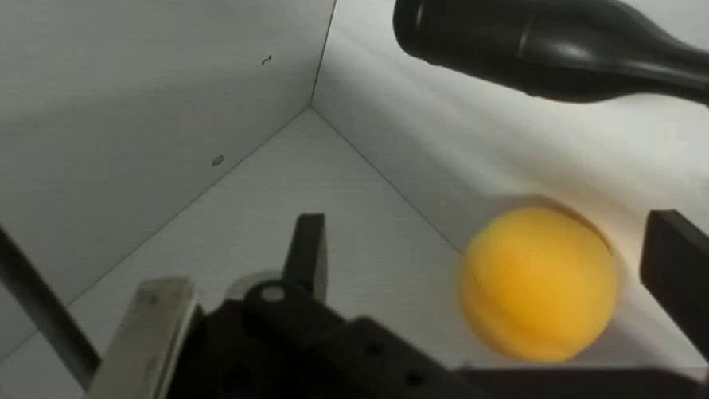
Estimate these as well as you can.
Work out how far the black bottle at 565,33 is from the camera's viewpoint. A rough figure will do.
17 centimetres
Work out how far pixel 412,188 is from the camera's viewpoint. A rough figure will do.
35 centimetres
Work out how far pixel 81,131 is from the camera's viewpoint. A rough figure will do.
20 centimetres
